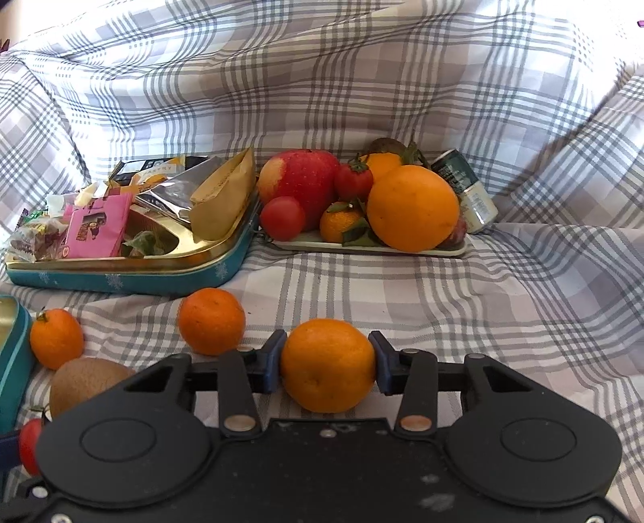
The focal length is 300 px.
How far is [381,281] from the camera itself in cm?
21.9

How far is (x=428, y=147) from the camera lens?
0.32 meters

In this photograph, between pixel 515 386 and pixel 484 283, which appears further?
pixel 484 283

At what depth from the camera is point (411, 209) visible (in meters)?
0.21

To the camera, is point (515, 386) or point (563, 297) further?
point (563, 297)

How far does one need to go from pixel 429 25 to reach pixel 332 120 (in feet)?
0.53

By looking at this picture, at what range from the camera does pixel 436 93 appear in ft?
0.91

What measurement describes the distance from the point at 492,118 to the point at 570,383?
0.910ft

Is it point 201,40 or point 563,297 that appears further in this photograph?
point 201,40

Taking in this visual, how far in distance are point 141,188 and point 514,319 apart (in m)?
0.35

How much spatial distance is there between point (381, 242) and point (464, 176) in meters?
0.15

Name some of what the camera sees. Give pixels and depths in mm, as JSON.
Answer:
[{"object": "tray", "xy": [308, 246], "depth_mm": 237}, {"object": "orange", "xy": [327, 364], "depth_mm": 105}]

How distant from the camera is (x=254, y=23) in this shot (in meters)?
0.26

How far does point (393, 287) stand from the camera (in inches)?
8.44

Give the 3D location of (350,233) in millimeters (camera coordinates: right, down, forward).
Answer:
(16, -25, 234)

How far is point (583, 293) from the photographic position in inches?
7.59

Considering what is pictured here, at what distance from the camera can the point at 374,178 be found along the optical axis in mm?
234

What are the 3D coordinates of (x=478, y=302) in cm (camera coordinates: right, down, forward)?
(10.8, 2.7, 19.9)
